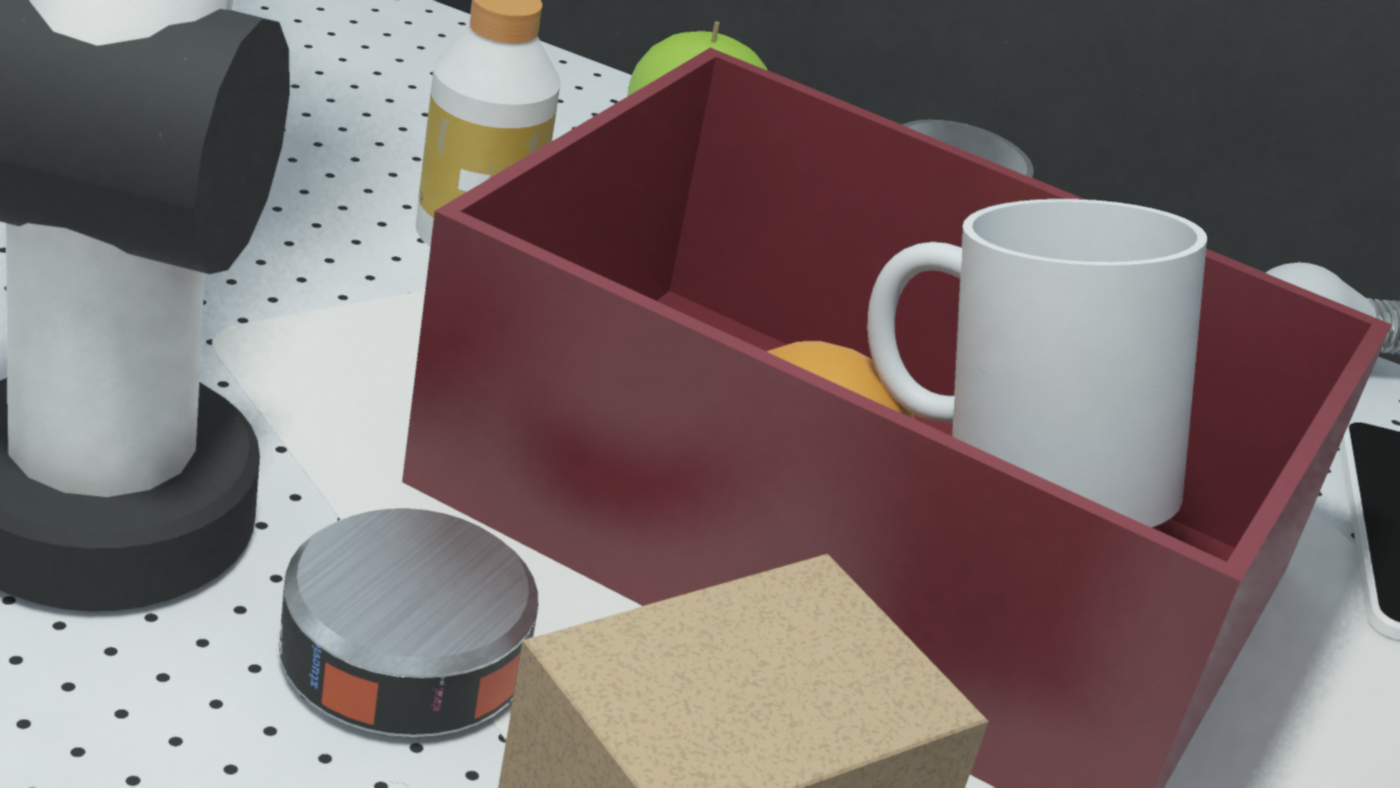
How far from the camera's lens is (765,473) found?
702 mm

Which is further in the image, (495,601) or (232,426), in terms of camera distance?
(232,426)

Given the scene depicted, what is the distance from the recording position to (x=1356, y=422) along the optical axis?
0.94 meters

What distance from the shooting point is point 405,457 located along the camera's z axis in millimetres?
785

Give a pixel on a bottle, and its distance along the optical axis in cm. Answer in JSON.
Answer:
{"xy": [486, 103], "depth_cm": 89.0}

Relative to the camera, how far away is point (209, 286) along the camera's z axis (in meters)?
0.88

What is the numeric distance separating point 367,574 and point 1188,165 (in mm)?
752

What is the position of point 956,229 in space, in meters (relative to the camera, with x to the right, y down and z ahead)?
(0.105, -0.067, 0.851)

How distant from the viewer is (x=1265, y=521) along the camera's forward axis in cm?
65.8

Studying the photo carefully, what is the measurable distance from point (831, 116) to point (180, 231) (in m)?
0.32

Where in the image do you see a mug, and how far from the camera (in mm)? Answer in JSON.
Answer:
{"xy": [1066, 345], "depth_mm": 683}

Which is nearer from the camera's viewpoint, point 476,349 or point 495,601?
point 495,601

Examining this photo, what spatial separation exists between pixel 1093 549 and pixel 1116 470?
55 mm

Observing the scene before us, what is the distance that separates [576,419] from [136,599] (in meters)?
0.16

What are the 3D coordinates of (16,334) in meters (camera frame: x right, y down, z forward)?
(-0.223, -0.019, 0.676)

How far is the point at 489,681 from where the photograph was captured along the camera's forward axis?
0.68 meters

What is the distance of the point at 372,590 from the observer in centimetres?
68.4

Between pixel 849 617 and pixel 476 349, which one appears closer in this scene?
pixel 849 617

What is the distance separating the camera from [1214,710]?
0.77 metres
